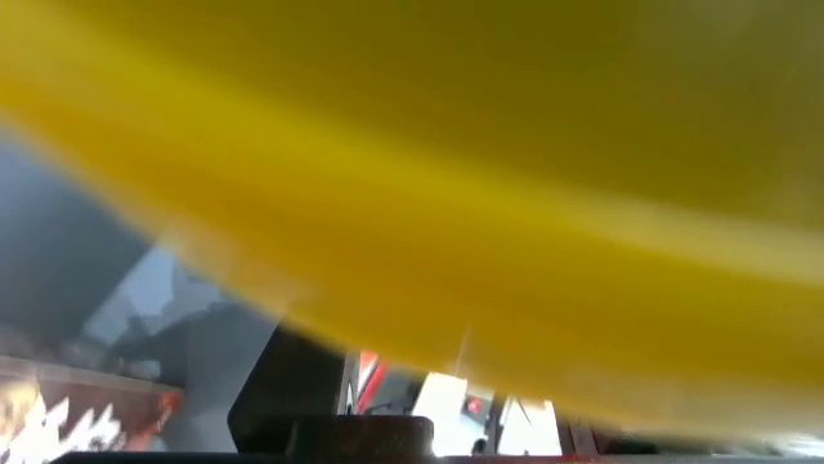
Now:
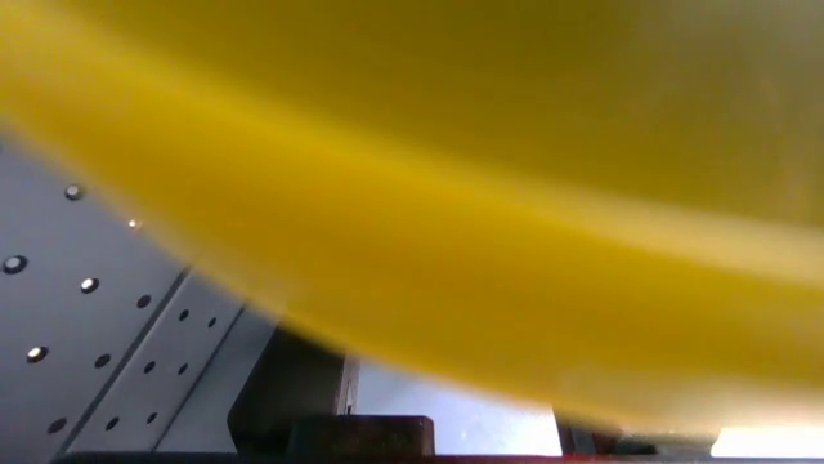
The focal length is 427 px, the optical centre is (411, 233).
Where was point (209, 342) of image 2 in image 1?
out of view
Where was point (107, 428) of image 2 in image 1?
out of view
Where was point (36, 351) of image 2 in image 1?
out of view
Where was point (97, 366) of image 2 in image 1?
out of view
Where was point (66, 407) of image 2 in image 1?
out of view
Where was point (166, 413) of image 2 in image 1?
out of view
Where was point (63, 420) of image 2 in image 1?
out of view
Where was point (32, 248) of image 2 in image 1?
out of view
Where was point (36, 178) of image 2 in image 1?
out of view
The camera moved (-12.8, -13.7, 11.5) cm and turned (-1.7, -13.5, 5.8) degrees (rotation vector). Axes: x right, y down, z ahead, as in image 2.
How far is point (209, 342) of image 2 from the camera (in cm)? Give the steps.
Match in image 1: out of view, so can't triangulate
Depth by eye ≈ 21.9 cm
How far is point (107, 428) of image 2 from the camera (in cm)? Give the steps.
Match in image 1: out of view, so can't triangulate
Depth by eye ≈ 17.9 cm
